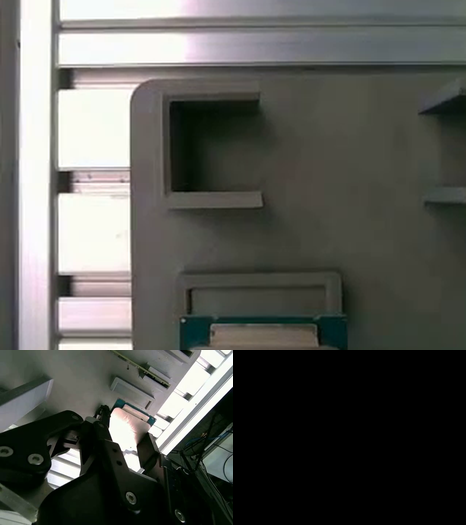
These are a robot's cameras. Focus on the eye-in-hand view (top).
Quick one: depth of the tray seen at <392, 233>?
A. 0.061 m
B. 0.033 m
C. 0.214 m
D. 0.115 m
C. 0.214 m
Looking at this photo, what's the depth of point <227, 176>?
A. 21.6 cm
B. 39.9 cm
A. 21.6 cm
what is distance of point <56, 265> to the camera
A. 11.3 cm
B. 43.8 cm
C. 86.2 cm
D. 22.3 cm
D. 22.3 cm
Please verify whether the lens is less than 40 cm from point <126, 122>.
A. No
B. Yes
B. Yes
